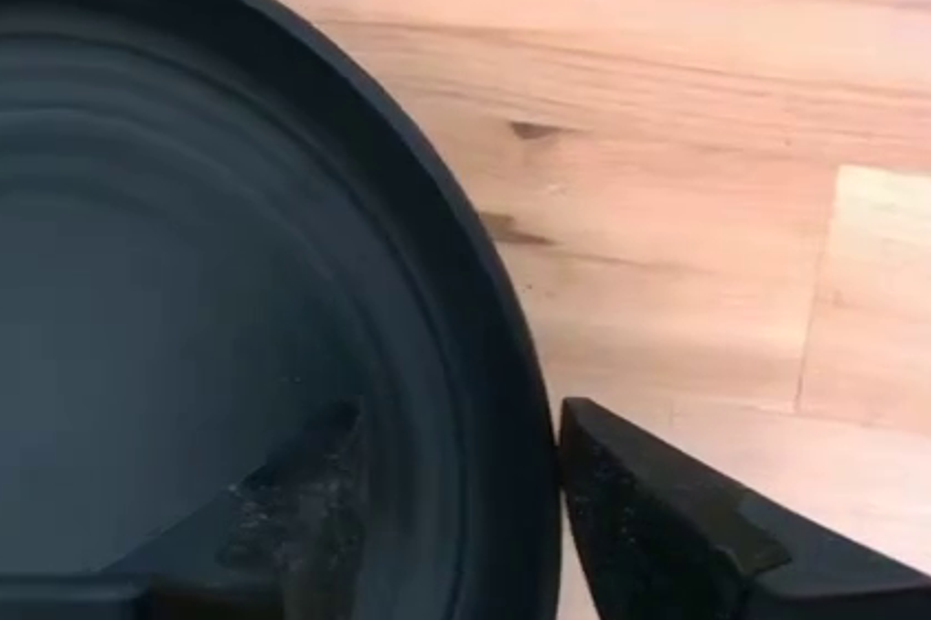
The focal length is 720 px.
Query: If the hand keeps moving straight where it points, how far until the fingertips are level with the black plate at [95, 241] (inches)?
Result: About 1.2 inches along the axis.
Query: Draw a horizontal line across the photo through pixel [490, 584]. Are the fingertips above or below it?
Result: In the photo, the fingertips are above pixel [490, 584].
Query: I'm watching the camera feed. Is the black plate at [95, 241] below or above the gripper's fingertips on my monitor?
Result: The black plate at [95, 241] appears above the gripper's fingertips in the picture.
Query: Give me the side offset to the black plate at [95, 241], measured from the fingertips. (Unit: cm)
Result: 6.7 centimeters left, more or less.
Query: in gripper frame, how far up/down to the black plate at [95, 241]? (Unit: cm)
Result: Move the gripper 2.0 centimeters up.
